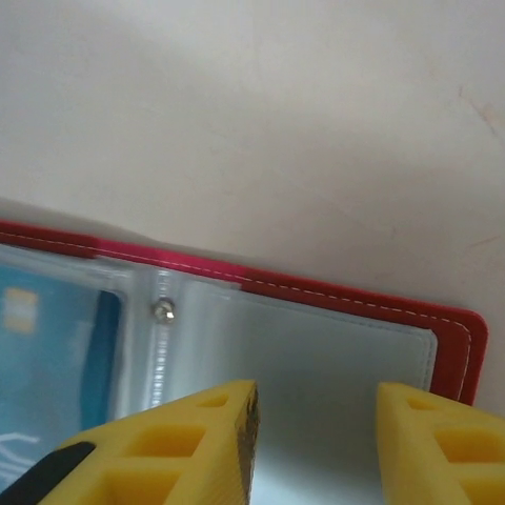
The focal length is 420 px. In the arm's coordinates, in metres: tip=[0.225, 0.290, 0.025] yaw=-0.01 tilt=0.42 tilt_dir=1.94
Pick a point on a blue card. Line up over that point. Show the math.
Blue card: at (40, 347)
Spot straight below the gripper: (324, 381)
Offset right in the picture ≈ -0.073 m
Offset up in the picture ≈ 0.007 m
Picture right, in the arm's axes = (cos(yaw), sin(yaw)) = (cos(-0.01), sin(-0.01)) = (1.000, -0.010)
Picture up, in the arm's axes = (-sin(yaw), cos(yaw)) = (0.010, 1.000)
Move = offset right * picture right + offset up * picture up = -0.073 * (1.000, -0.010) + 0.007 * (0.010, 1.000) = (-0.073, 0.008) m
New position = tip + move = (0.225, 0.290) + (-0.073, 0.008) = (0.152, 0.298) m
Distance to move = sqrt((-0.073)^2 + 0.008^2) = 0.073 m
Lined up before moving (within 0.02 m)? 0.073 >= 0.02, so no
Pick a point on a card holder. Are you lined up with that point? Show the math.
Card holder: at (377, 300)
Spot straight below the gripper: (324, 381)
Offset right in the picture ≈ 0.013 m
Offset up in the picture ≈ 0.021 m
Picture right, in the arm's axes = (cos(yaw), sin(yaw)) = (cos(-0.01), sin(-0.01)) = (1.000, -0.010)
Picture up, in the arm's axes = (-sin(yaw), cos(yaw)) = (0.010, 1.000)
Move = offset right * picture right + offset up * picture up = 0.013 * (1.000, -0.010) + 0.021 * (0.010, 1.000) = (0.013, 0.021) m
New position = tip + move = (0.225, 0.290) + (0.013, 0.021) = (0.238, 0.311) m
Distance to move = sqrt(0.013^2 + 0.021^2) = 0.025 m
Lined up (within 0.02 m)? 0.025 >= 0.02, so no
